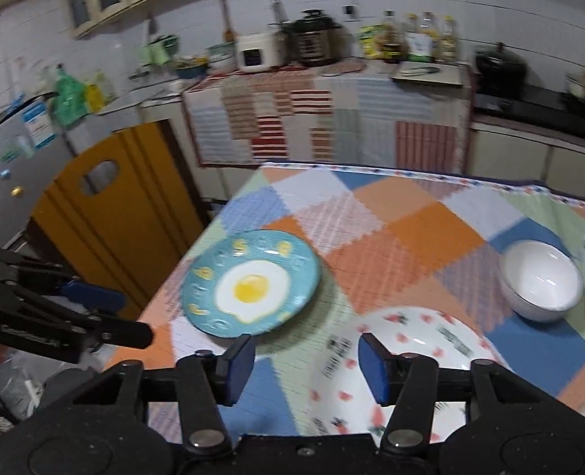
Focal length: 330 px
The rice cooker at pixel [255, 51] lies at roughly 1.432 m from the camera.
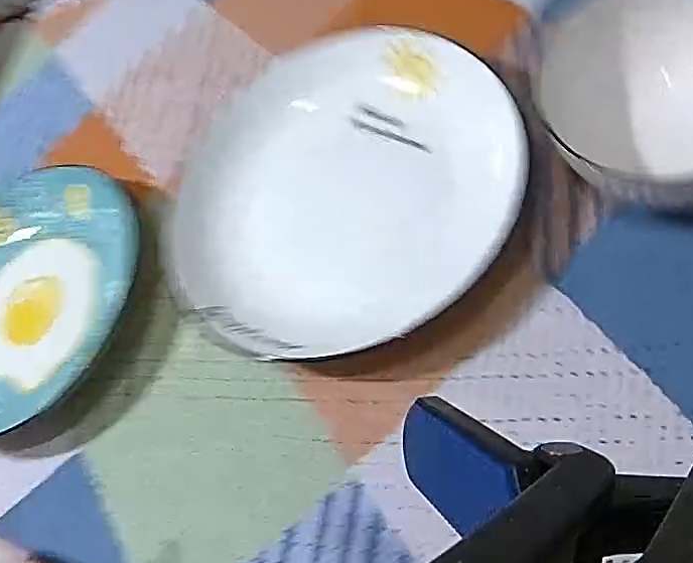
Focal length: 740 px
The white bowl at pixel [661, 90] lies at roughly 0.340 m from the camera.
